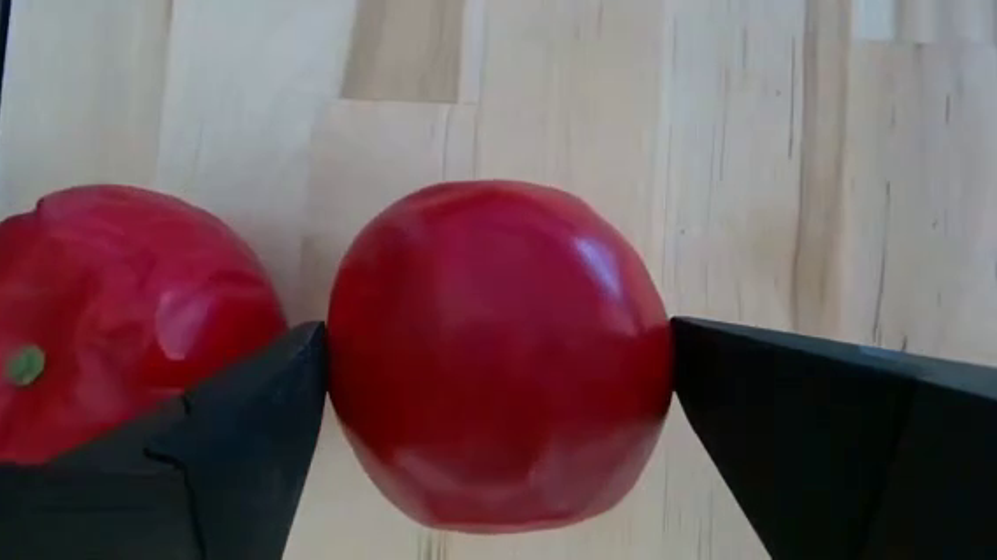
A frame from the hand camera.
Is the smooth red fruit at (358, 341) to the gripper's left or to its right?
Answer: Left.
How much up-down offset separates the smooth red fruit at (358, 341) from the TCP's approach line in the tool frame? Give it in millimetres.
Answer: Up by 6 millimetres.
